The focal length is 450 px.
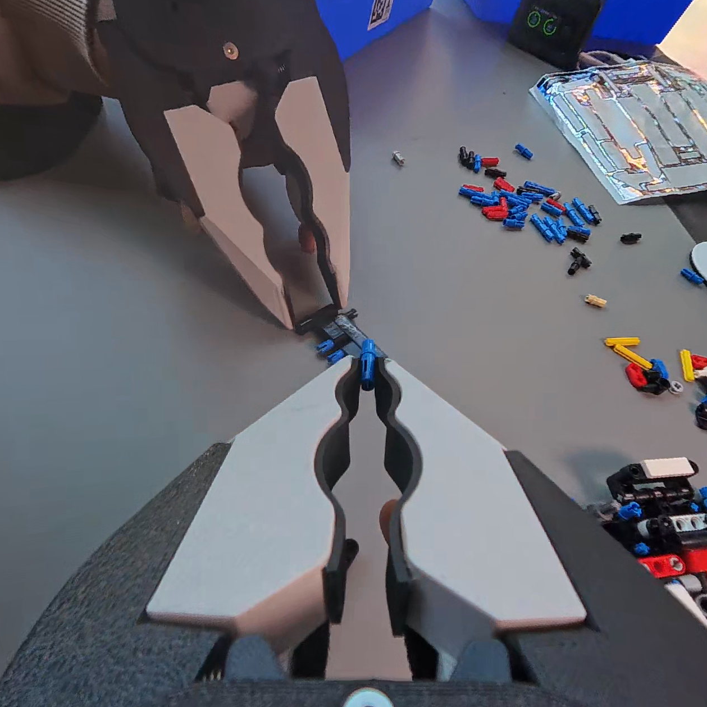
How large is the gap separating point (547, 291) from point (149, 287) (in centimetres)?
23.5

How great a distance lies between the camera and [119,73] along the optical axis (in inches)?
7.52

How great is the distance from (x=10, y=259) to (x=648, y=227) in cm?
42.1

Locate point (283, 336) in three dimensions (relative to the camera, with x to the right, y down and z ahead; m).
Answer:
(-0.035, -0.006, 0.236)

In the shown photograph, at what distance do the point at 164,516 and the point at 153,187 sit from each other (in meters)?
0.254

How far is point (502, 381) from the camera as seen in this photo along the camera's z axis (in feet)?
0.800

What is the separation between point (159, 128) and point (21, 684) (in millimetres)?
197

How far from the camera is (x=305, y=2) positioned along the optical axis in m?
0.211

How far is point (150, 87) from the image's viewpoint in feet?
0.640

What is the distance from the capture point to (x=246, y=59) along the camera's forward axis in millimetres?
203

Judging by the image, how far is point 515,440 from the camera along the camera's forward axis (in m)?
0.223

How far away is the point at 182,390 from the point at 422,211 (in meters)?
0.200

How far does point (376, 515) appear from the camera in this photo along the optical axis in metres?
0.189

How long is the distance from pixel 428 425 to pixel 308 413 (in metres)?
0.028

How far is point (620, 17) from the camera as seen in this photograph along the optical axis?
559 mm

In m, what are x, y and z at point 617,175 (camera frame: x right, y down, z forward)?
(0.219, -0.143, 0.383)

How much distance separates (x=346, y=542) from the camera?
0.174 m

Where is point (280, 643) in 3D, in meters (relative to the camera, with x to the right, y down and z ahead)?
(-0.011, 0.045, 0.065)
